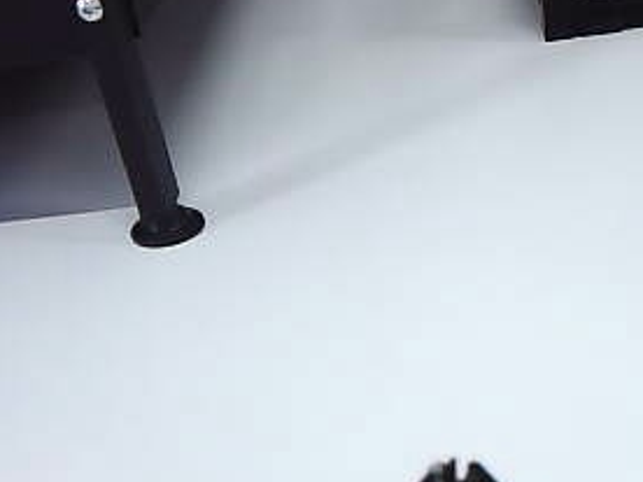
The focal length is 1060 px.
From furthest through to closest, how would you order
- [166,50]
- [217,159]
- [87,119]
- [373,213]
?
1. [166,50]
2. [87,119]
3. [217,159]
4. [373,213]

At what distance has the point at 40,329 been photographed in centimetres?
38.7

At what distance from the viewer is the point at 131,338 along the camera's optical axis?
373 millimetres

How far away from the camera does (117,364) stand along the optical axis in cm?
36.0

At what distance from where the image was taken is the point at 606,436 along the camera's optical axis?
0.941 ft

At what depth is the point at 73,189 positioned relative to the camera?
19.06 inches

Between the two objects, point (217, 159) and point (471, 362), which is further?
point (217, 159)

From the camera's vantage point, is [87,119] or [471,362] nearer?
[471,362]

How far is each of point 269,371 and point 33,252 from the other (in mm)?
142

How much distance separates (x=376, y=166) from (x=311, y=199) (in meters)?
0.035

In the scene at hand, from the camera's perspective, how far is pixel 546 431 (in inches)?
11.52

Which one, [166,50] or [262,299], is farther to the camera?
[166,50]

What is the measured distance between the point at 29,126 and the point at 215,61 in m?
0.105

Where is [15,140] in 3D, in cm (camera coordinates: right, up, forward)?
(-14.7, 4.8, 54.3)

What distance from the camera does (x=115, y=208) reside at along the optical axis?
1.513 ft

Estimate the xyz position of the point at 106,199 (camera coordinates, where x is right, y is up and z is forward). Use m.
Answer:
(-0.091, 0.018, 0.469)

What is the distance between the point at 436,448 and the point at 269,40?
1.208 feet

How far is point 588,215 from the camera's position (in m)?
0.392

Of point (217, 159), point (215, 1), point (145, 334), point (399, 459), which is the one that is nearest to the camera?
point (399, 459)

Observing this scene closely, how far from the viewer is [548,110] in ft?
1.560

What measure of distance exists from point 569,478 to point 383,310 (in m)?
0.104

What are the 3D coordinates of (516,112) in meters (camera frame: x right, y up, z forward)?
(0.089, 0.059, 0.479)

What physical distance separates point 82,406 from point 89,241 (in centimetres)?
11.0
